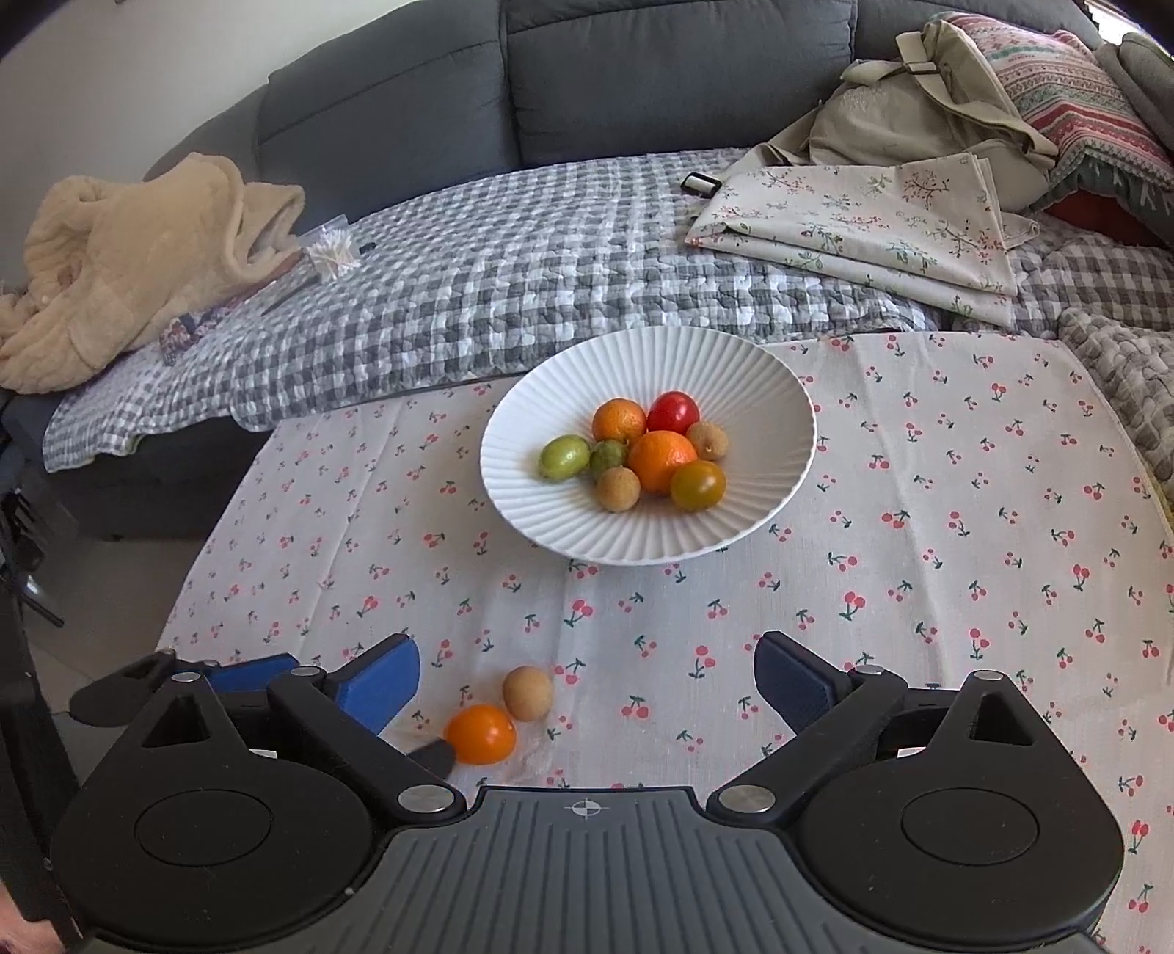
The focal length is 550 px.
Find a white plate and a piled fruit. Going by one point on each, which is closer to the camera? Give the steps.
White plate: pixel (739, 385), depth ≈ 36.6 cm
Piled fruit: pixel (666, 452), depth ≈ 32.0 cm
Compare the depths: 32.0 < 36.6
Answer: piled fruit
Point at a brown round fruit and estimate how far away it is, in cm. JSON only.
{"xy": [617, 488], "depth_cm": 31.9}
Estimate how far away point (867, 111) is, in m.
0.494
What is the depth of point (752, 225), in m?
0.415
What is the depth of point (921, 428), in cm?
33.2
